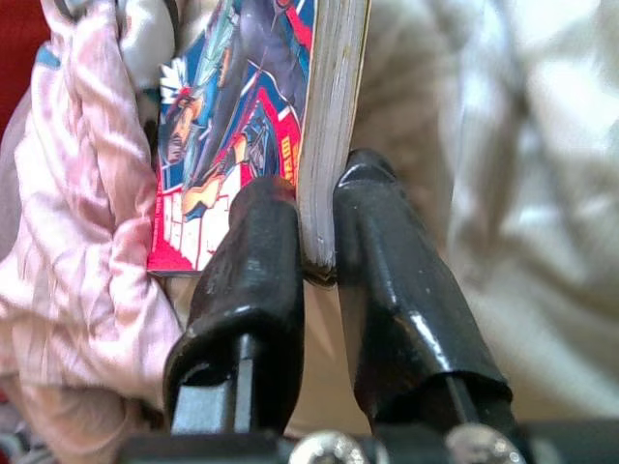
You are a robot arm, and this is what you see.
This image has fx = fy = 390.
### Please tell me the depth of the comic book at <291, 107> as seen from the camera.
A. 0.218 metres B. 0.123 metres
B. 0.123 metres

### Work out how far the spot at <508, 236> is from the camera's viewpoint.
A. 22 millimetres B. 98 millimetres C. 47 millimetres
B. 98 millimetres

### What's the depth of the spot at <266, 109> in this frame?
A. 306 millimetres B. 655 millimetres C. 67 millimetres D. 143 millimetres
D. 143 millimetres

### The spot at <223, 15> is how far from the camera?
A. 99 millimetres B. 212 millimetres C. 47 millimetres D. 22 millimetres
B. 212 millimetres

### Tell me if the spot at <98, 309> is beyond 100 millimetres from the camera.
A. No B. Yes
B. Yes

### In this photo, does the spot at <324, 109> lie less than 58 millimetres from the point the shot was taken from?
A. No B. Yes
A. No

